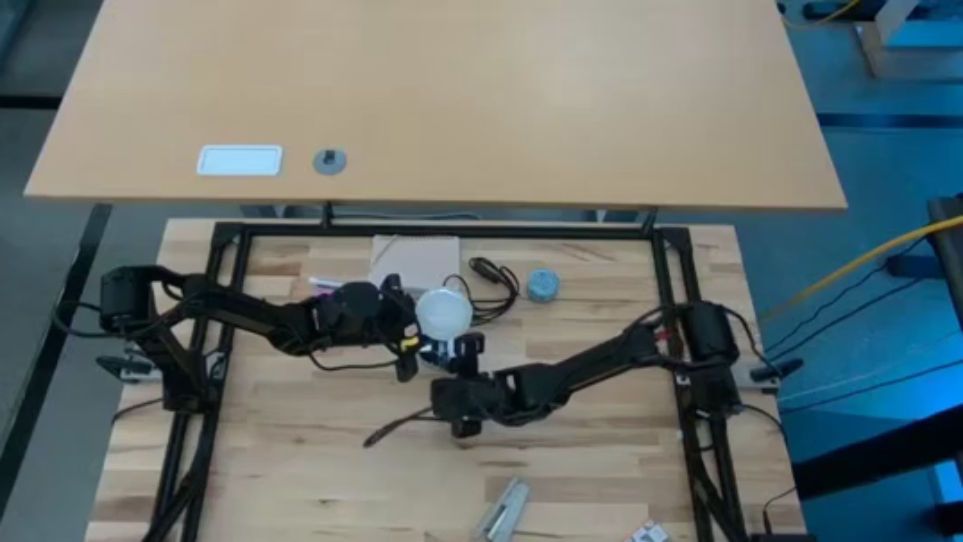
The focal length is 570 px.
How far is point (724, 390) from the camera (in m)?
0.887
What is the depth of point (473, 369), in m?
0.967
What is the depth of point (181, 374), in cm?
89.4
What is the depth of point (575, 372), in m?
0.779
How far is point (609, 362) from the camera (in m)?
0.739
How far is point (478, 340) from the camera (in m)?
0.953
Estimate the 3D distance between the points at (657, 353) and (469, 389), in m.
0.262
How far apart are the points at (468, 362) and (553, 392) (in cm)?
20.6
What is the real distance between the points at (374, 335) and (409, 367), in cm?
7.5
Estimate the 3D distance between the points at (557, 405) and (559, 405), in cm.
0.3
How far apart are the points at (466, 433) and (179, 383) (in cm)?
47.3
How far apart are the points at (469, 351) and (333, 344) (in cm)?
22.2
